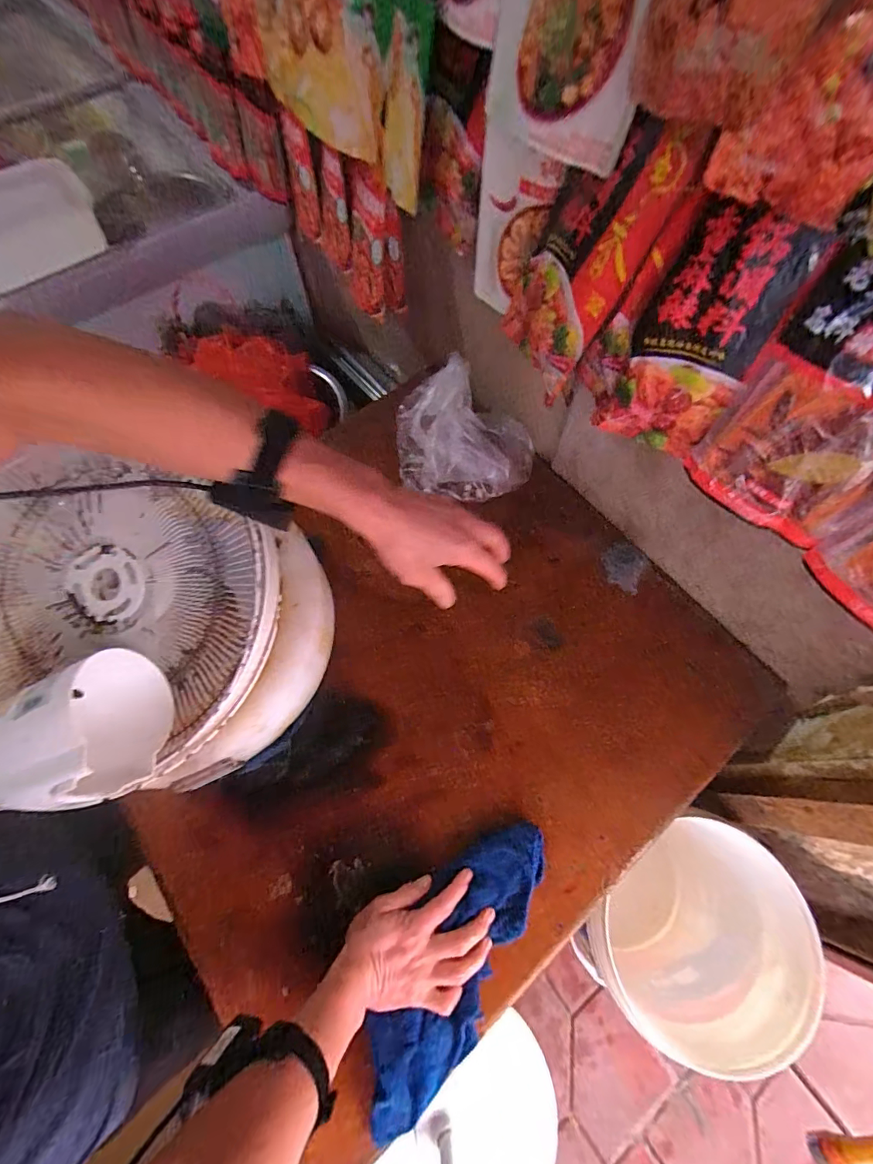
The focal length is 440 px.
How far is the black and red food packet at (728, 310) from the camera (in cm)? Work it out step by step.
Edge pixels: (774, 211), (627, 437)
Actual size ~ 25.4 cm
Apparent size = sqrt((774 - 627)**2 + (437 - 211)**2) = 270 px
Distance from the camera = focal length * actual size / apparent size = 440 * 25.4 / 270 = 41.4 cm
